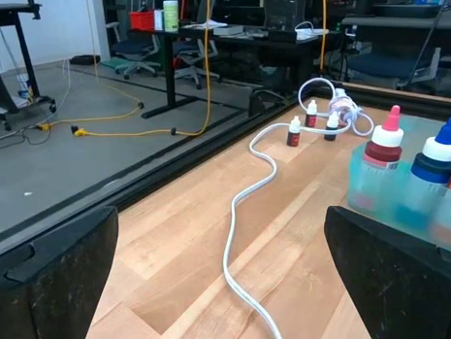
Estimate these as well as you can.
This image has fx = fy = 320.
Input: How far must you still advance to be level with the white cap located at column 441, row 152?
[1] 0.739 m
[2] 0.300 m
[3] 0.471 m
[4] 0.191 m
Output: [4]
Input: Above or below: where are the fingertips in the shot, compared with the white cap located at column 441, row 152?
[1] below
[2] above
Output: [1]
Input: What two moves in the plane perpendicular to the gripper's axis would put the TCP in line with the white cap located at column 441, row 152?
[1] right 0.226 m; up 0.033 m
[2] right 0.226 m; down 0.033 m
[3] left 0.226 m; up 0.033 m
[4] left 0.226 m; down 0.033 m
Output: [2]
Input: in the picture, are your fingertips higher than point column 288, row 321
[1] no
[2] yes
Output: [2]
